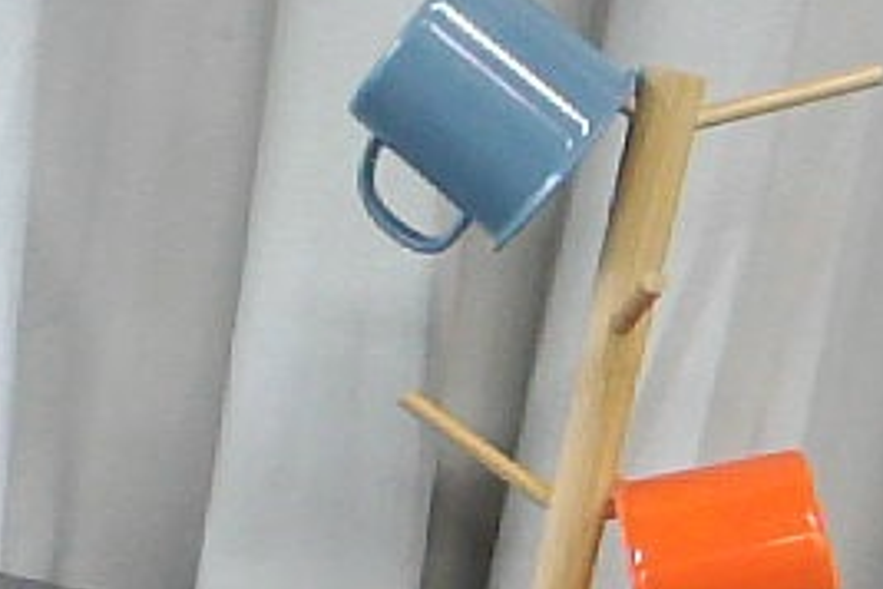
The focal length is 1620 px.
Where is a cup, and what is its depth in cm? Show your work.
Pixel: (491, 97)
Edge pixels: (382, 56), (556, 187)
Size in the image = sqrt((556 - 382)^2 + (187 - 56)^2) = 218 px
Physical size ≈ 6.7 cm
Depth = focal length * physical size / size in the image = 1620 * 6.7 / 218 = 49.8 cm
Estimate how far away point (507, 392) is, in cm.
74.7
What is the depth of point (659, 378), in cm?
68.7
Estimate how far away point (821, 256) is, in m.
0.680
